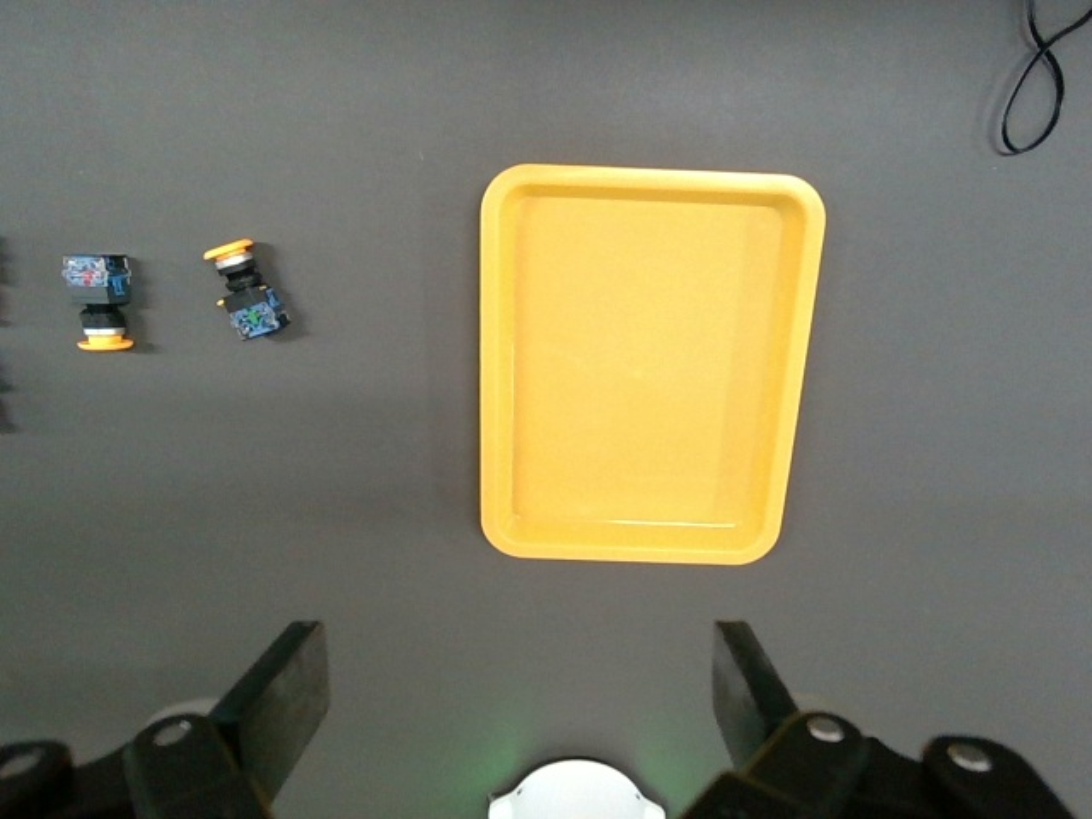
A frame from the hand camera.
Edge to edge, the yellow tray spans 26.6 centimeters.
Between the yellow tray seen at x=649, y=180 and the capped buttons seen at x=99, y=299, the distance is 45.4 centimeters.
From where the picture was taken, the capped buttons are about 53.5 centimeters away.
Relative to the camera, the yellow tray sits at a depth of 50.4 centimeters.
